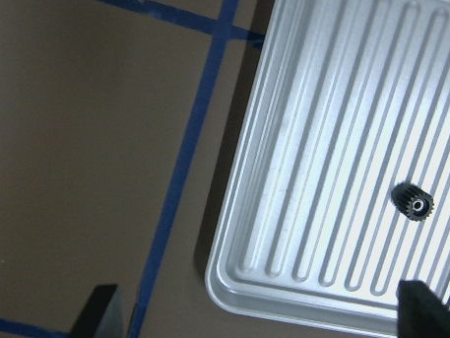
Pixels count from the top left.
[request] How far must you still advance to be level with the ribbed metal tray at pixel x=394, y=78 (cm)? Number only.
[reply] 15.4
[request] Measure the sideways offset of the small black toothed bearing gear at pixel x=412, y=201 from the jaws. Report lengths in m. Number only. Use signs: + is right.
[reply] 0.116
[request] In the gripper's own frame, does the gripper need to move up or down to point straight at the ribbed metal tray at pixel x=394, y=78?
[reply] up
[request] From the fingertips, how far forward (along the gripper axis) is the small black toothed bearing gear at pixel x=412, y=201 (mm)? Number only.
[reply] 150
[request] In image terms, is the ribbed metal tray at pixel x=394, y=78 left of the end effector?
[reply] No
